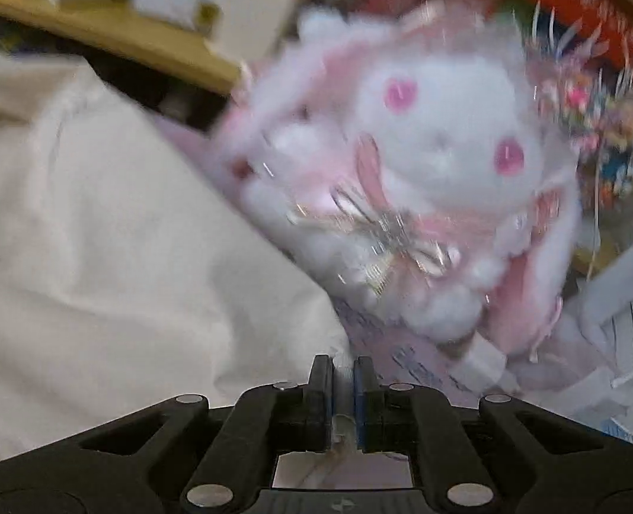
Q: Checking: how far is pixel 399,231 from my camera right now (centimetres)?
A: 23.8 cm
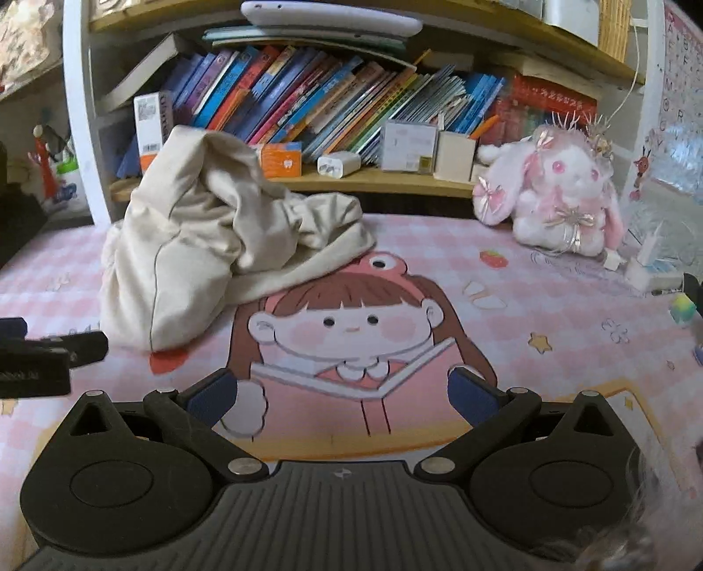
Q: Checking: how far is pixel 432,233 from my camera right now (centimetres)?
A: 40.9 cm
